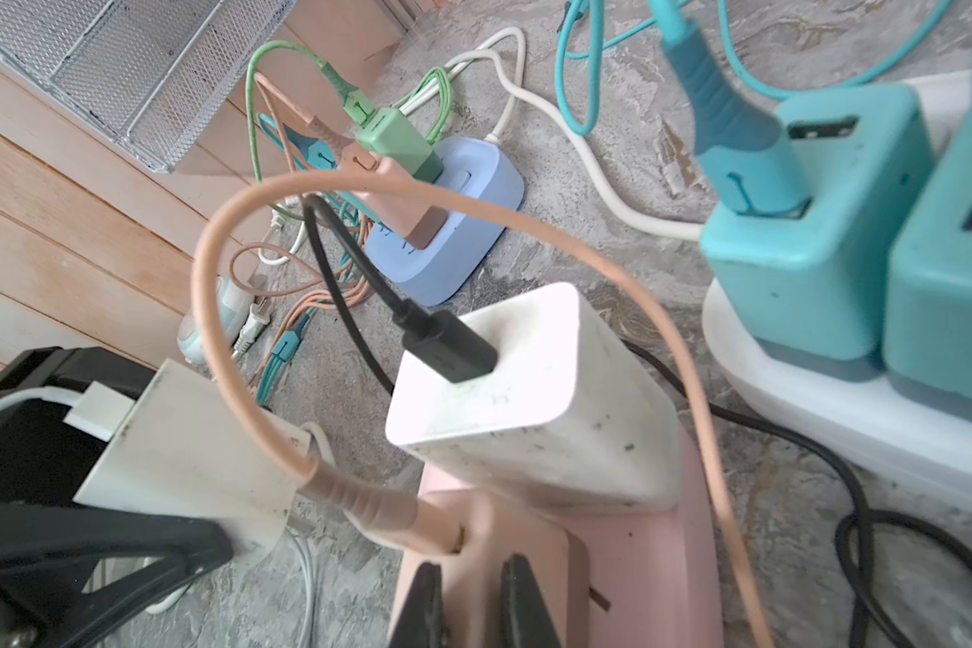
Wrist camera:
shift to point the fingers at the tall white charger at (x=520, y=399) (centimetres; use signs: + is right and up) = 1.4, 2.9
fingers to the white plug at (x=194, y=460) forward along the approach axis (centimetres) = 5.5
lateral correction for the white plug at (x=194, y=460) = left
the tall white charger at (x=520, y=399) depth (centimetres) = 9.7
